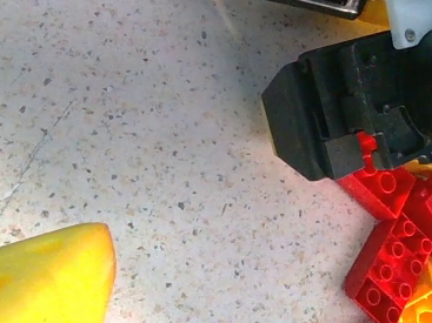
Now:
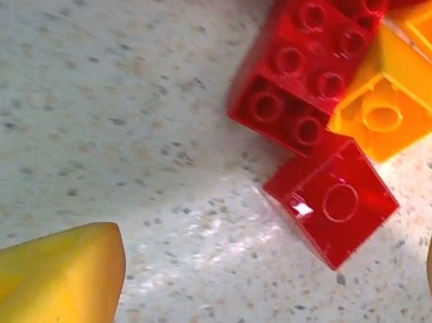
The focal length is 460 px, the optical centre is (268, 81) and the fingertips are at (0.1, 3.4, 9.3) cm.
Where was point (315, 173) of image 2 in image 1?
out of view
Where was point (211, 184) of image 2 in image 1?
out of view
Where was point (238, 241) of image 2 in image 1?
out of view
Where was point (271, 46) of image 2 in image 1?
[376, 262]
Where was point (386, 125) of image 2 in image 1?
out of view
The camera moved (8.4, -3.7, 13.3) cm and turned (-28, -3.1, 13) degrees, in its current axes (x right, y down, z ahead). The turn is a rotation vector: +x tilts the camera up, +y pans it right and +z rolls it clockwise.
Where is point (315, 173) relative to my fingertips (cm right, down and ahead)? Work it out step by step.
Match in image 1: out of view, so can't triangulate
Depth ≈ 14.3 cm
Right of the camera = (x − centre x) × depth / focal length = (315 − 268) × 14.3 / 460 = 1.5 cm
Down from the camera = (y − centre y) × depth / focal length = (173 − 81) × 14.3 / 460 = 2.9 cm
From the fingertips = (right, down, depth) − fingertips = (1.5, 2.9, 14.3) − (0.1, 3.4, 9.3) = (1.4, -0.5, 5.0) cm
Between the fingers? no
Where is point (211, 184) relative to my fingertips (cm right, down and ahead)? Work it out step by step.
Match in image 1: out of view, so can't triangulate
Depth ≈ 15.7 cm
Right of the camera = (x − centre x) × depth / focal length = (211 − 268) × 15.7 / 460 = -1.9 cm
Down from the camera = (y − centre y) × depth / focal length = (184 − 81) × 15.7 / 460 = 3.5 cm
From the fingertips = (right, down, depth) − fingertips = (-1.9, 3.5, 15.7) − (0.1, 3.4, 9.3) = (-2.0, 0.1, 6.4) cm
Between the fingers? no
